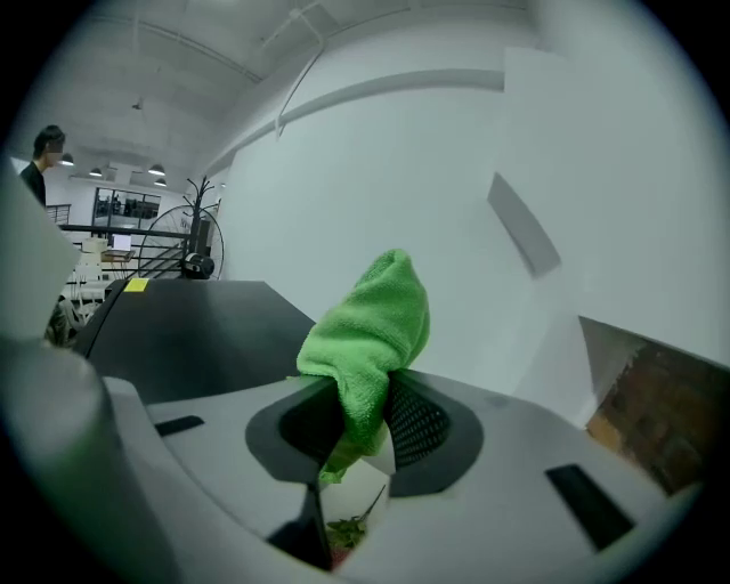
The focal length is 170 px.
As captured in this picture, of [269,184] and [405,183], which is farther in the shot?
[269,184]

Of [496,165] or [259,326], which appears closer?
[259,326]

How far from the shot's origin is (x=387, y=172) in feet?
1.650

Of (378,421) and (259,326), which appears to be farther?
(259,326)

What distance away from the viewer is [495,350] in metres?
0.371

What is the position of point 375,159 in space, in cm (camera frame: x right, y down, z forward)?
(2.7, -45.3, 51.9)

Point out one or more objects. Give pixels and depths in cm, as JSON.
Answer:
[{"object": "cloth", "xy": [371, 319], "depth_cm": 9.6}]

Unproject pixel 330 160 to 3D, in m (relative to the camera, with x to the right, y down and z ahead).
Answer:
(-0.160, -0.540, 0.619)

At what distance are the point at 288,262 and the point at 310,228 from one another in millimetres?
201

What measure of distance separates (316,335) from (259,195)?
121.0 cm

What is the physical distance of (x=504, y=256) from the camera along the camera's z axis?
0.361m

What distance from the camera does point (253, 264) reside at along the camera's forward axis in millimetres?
918

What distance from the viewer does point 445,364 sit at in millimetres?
432

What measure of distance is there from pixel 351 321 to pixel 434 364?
447 millimetres

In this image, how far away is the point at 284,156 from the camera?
2.581 ft

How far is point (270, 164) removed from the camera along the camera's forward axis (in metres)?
0.857

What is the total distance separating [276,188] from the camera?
0.807 m

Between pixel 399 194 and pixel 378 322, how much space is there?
507mm
